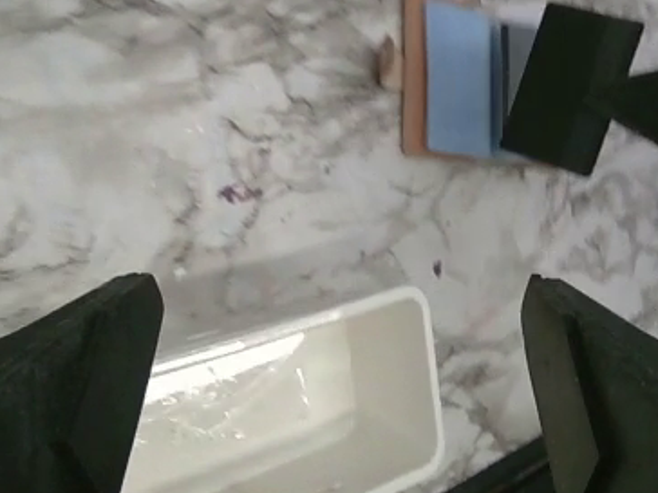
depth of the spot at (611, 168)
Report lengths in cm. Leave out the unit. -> 56.0
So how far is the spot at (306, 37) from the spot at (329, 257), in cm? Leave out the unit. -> 12.3
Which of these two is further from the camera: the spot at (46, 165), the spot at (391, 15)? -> spot at (391, 15)
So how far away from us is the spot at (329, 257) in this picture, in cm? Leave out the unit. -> 40.1
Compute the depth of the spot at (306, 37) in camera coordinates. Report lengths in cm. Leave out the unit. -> 38.8
